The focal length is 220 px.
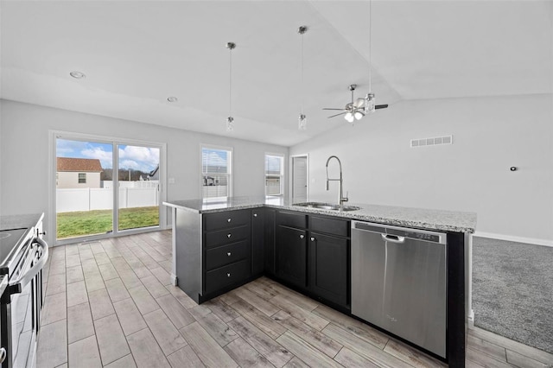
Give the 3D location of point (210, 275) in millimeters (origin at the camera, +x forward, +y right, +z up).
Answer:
(2133, -636, -877)

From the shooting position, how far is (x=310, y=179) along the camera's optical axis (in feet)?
24.4

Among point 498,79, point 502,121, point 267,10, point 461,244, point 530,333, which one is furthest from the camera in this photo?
point 502,121

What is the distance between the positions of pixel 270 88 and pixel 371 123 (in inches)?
129

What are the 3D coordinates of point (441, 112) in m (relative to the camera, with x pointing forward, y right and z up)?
(4.96, 3.70, 1.59)

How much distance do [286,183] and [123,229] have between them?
196 inches

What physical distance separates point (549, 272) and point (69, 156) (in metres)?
7.44

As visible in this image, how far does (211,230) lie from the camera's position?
83.6 inches

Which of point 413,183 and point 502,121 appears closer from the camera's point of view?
point 502,121

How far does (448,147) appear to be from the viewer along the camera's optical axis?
489 cm

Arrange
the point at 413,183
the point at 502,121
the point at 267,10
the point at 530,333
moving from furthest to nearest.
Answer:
the point at 413,183, the point at 502,121, the point at 267,10, the point at 530,333

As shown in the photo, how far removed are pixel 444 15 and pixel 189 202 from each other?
3495mm

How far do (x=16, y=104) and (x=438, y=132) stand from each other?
311 inches

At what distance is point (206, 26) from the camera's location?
2.56m

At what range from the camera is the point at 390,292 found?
5.32 feet

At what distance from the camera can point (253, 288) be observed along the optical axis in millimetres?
2377

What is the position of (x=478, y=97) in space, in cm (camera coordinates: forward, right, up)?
(455, 414, 178)

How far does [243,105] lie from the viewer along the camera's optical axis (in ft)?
15.1

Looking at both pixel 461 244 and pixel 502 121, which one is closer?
pixel 461 244

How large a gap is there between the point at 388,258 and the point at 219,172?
5164 millimetres

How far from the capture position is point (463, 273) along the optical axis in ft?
4.37

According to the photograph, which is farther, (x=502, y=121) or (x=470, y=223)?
(x=502, y=121)

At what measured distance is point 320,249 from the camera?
204cm
